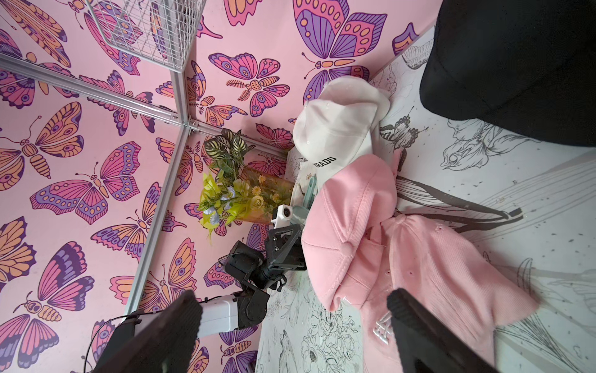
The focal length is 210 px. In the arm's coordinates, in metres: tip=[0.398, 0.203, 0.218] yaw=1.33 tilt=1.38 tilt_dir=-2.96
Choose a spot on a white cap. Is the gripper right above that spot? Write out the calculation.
White cap: at (338, 119)
Going straight down, the gripper lands at: (535, 327)
Gap right in the picture ≈ -0.060 m
Gap up in the picture ≈ 0.252 m
Picture right, in the arm's axes = (cos(yaw), sin(yaw)) = (cos(1.33), sin(1.33)) = (0.238, 0.971)
Picture up, in the arm's axes = (-sin(yaw), cos(yaw)) = (-0.971, 0.238)
Move = gap right × picture right + gap up × picture up = -0.060 × (0.238, 0.971) + 0.252 × (-0.971, 0.238) = (-0.259, 0.002) m
New position = tip + move = (0.398, 0.203) + (-0.259, 0.002) = (0.139, 0.205) m
Distance to move = √((-0.259)² + 0.002²) = 0.259 m
Lined up (within 0.02 m)? 0.259 ≥ 0.02, so no
